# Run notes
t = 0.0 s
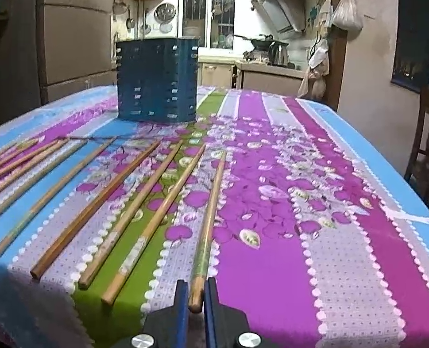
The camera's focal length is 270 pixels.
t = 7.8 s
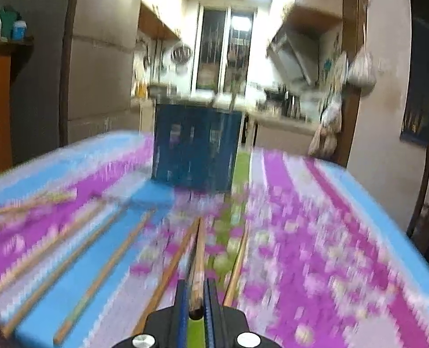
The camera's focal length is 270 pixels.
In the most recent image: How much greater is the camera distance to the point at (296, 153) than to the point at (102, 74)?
Approx. 74 centimetres
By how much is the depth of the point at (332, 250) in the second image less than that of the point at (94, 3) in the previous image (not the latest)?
75 centimetres
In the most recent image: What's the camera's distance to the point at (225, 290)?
Approx. 22 centimetres
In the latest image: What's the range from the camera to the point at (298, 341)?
Approx. 17 centimetres
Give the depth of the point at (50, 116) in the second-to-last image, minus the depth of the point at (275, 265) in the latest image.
24 centimetres
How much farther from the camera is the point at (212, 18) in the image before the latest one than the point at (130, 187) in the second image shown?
288 centimetres
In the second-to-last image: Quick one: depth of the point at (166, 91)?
Approx. 40 centimetres
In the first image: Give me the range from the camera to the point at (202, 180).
Approx. 26 centimetres
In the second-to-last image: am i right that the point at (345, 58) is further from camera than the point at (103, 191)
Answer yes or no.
Yes
